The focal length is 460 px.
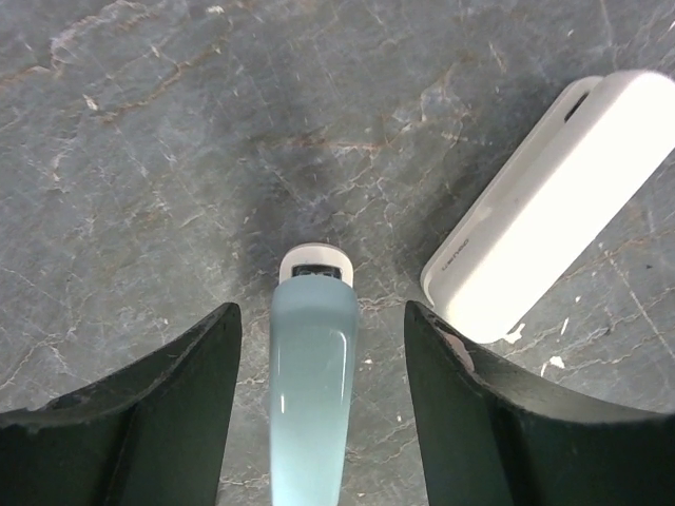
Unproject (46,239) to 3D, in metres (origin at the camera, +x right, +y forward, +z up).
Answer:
(-0.120, 0.184, 0.005)

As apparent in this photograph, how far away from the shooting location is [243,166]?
0.590 ft

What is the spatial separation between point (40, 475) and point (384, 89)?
0.528ft

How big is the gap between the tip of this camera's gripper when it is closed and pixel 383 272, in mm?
51

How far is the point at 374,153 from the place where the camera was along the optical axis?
18.0 centimetres

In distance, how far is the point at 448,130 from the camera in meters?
0.18

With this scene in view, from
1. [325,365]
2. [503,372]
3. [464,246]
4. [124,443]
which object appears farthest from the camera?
[464,246]

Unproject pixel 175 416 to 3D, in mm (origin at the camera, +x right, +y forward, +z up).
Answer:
(-30, 83, -30)

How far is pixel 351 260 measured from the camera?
0.626ft

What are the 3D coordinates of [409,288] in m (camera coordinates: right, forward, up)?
(0.030, 0.195, -0.015)

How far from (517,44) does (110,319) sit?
0.652ft

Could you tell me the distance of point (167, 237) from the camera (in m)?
0.19

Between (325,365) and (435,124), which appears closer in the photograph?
(325,365)

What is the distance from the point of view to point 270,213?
0.18m

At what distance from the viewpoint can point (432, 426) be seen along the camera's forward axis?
0.354 feet

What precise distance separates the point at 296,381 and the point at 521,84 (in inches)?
5.43

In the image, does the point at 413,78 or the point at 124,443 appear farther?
the point at 413,78

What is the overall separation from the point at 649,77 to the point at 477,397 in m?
0.12

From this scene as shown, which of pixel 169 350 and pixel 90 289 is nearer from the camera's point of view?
pixel 169 350

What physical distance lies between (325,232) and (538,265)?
8.1 centimetres

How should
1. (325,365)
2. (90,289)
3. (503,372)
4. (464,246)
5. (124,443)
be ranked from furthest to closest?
1. (90,289)
2. (464,246)
3. (325,365)
4. (503,372)
5. (124,443)

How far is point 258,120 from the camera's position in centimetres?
17.6

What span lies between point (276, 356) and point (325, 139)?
8.6 cm

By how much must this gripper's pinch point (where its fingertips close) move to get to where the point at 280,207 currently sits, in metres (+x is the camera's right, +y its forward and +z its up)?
(-0.018, 0.035, 0.038)

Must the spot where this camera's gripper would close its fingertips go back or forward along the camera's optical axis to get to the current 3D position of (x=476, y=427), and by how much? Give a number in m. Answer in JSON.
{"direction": "back", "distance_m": 0.071}

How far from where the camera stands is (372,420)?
0.688 ft

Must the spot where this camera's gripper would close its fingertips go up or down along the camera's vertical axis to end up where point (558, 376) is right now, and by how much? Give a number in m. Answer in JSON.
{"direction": "down", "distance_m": 0.037}
